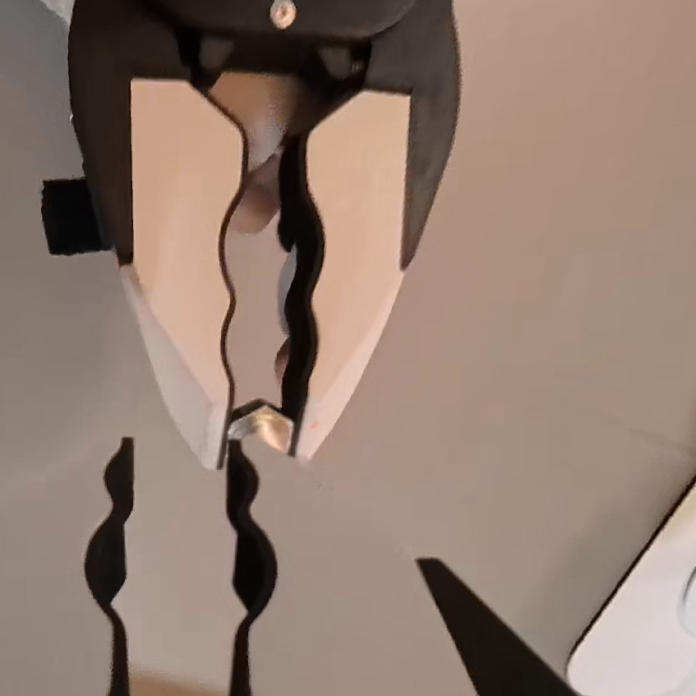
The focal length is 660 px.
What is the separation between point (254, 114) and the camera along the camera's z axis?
0.640ft

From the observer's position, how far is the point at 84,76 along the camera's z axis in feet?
0.507

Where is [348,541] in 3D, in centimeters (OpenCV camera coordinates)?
(0.0, 2.9, 9.8)

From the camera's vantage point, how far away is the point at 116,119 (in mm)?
156

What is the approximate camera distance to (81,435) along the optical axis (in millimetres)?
315

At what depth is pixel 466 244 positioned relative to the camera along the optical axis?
1.242 ft

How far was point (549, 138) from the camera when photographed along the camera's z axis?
38.4cm

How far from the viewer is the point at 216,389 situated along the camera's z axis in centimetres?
16.2

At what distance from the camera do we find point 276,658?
7.4cm

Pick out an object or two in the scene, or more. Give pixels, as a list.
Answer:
- bolt (262, 424)
